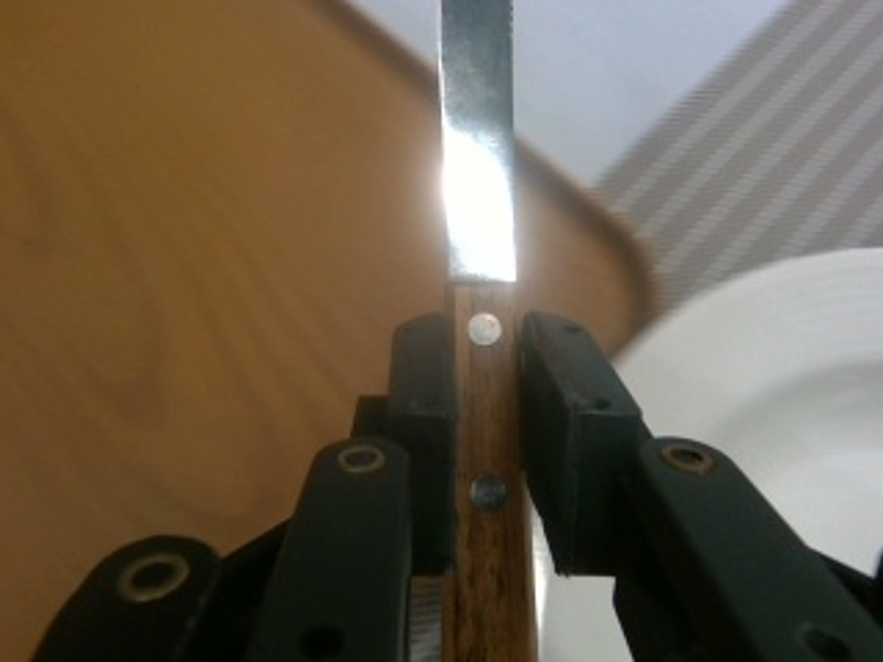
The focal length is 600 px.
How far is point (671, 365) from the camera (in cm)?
15.3
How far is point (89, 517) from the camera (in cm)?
17.4
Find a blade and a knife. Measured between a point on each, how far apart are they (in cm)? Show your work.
Blade: at (464, 186), depth ≈ 9.5 cm
Knife: at (487, 602), depth ≈ 8.5 cm
Offset in the image plane ≈ 6.2 cm
Depth offset = 9.5 − 8.5 = 1.0 cm
Straight-line distance = √(offset in the image plane² + depth offset²) = √(6.2² + 1.0²) = 6.3 cm
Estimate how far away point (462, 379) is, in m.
0.092
